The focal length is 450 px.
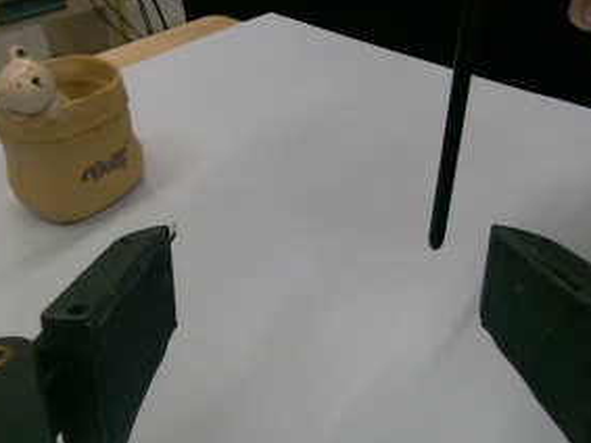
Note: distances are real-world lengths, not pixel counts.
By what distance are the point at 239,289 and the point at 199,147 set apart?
0.148 metres

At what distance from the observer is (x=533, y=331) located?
8.6 centimetres

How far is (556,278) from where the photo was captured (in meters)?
0.080

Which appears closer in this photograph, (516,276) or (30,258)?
(516,276)

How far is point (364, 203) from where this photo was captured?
12.23 inches

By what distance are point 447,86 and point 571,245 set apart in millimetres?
218

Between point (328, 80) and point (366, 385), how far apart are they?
319 mm

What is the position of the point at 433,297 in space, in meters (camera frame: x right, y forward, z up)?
(0.076, 0.253, -0.042)

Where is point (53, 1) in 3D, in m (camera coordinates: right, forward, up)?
(-0.739, 1.358, 0.672)

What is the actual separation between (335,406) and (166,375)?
81 mm

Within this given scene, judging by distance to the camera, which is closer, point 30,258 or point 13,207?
point 30,258

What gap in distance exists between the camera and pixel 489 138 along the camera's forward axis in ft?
1.231

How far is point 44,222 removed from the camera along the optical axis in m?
0.288

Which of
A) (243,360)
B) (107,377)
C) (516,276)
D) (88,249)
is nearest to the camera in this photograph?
(107,377)

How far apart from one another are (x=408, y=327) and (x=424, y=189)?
0.400 ft

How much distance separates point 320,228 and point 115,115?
0.472 feet

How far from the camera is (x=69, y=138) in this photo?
25.3 centimetres

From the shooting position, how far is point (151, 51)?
0.535 m

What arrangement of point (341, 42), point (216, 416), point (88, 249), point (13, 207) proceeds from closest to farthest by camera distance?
point (216, 416) < point (88, 249) < point (13, 207) < point (341, 42)

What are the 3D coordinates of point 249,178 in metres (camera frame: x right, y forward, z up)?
(-0.033, 0.328, 0.031)

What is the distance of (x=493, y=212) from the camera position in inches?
12.11

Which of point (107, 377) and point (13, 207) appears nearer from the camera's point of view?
point (107, 377)

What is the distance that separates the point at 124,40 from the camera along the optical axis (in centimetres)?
154.8
